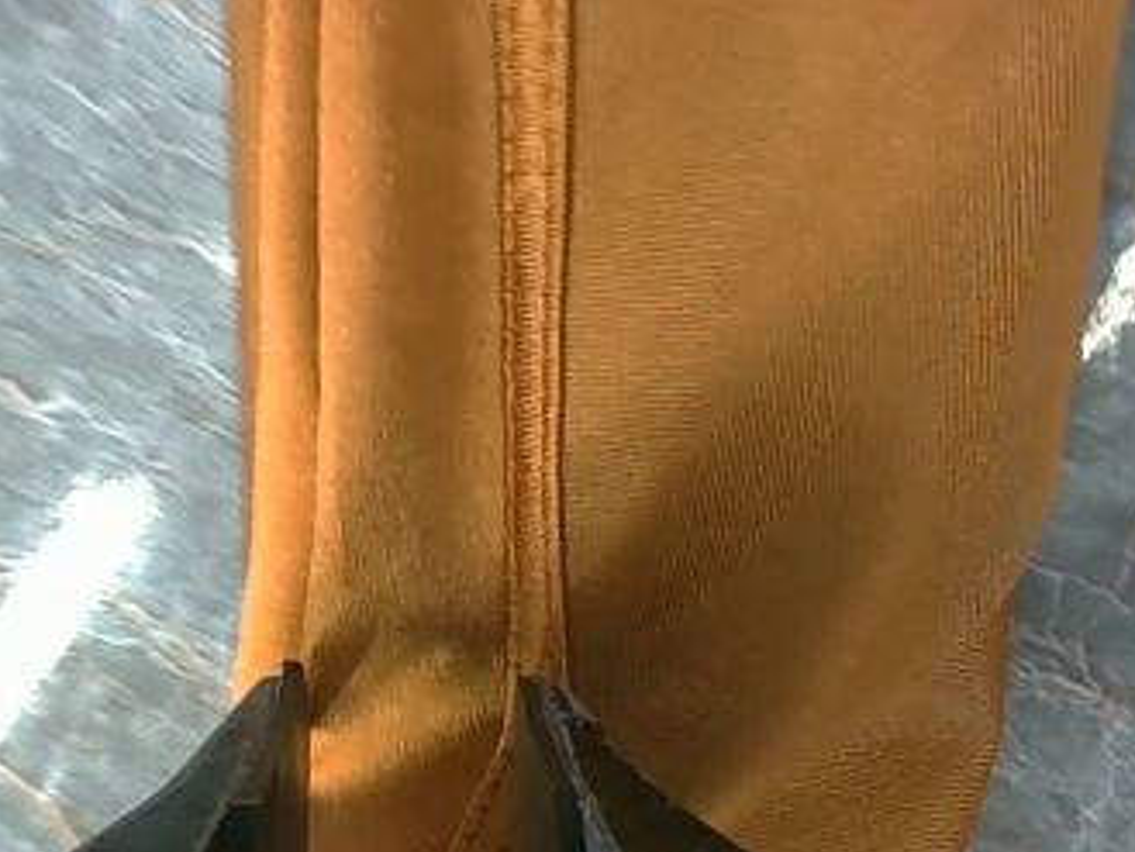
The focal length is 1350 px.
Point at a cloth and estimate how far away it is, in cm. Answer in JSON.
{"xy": [677, 22], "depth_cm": 13.3}
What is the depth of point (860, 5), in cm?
12.6
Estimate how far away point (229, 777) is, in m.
0.113
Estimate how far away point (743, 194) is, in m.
0.136
